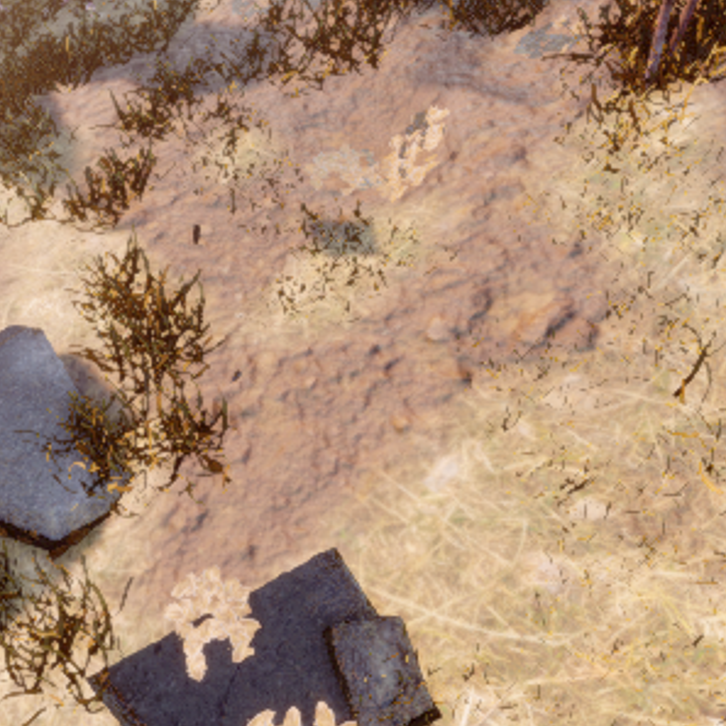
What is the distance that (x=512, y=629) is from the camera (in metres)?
4.57

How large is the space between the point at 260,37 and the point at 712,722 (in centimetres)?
787

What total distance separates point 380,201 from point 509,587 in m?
3.76

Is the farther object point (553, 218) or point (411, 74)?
point (411, 74)

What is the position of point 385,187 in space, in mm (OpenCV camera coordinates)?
(151, -1630, 7350)

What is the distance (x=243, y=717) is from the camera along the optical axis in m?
4.39

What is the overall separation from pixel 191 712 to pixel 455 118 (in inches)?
219

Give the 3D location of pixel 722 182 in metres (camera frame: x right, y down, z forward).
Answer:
(2.51, -1.32, 6.25)

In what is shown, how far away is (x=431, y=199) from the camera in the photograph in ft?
22.5

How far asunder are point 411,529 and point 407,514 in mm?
104

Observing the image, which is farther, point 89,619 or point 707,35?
point 707,35

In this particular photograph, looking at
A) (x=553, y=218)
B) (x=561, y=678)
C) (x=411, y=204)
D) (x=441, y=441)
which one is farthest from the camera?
(x=411, y=204)

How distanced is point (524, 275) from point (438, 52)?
338 centimetres

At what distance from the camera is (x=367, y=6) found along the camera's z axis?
8855 millimetres

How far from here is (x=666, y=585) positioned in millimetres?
4611

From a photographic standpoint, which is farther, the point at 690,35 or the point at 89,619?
the point at 690,35

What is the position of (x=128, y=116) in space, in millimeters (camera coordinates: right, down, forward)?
(-2551, -2680, 8087)

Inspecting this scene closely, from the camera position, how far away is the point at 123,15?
9931mm

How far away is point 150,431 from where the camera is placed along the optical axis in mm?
5229

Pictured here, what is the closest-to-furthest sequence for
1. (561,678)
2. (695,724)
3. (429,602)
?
(695,724)
(561,678)
(429,602)

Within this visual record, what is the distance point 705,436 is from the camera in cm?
509

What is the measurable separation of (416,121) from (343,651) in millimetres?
5285

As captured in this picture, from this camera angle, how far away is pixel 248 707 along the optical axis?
442cm
